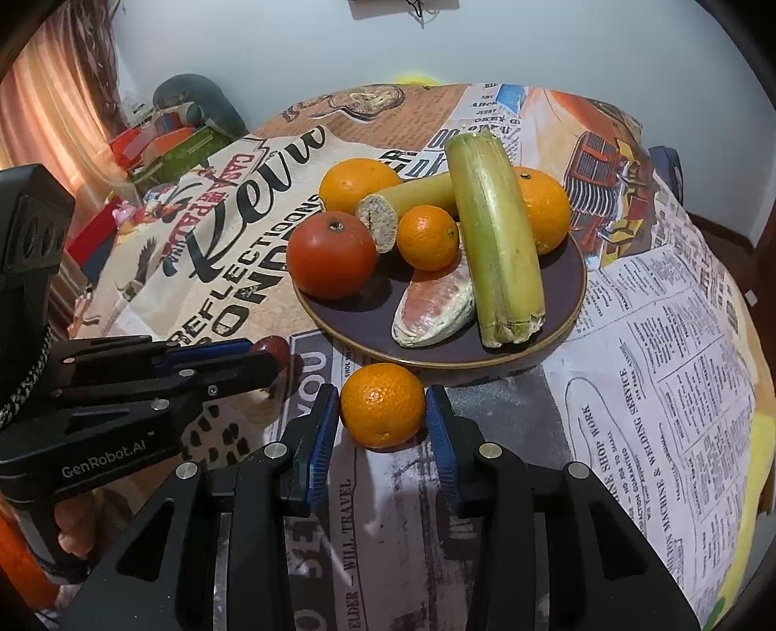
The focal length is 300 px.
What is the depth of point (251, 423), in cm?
14.6
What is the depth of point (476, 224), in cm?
13.0
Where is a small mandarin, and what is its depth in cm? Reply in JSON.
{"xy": [382, 404], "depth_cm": 11.1}
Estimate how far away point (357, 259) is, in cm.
14.7
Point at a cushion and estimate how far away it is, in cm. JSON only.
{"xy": [194, 105], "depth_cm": 96.5}
